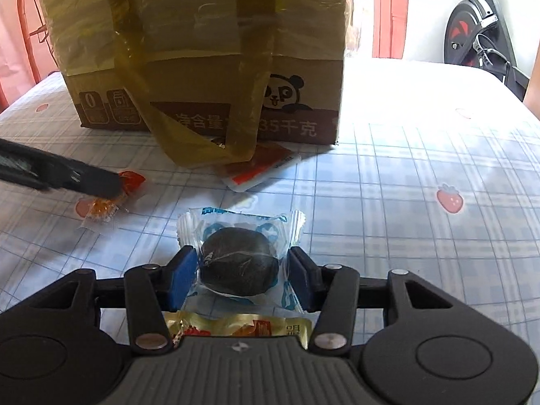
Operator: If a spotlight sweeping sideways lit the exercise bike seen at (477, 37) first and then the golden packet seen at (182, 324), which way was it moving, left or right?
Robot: left
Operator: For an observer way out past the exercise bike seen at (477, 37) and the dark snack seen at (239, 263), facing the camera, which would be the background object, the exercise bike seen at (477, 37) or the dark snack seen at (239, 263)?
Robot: the dark snack
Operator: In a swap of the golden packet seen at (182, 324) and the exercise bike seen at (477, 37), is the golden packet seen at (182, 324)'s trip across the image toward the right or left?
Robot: right
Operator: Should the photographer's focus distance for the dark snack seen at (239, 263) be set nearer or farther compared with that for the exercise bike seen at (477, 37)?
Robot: nearer
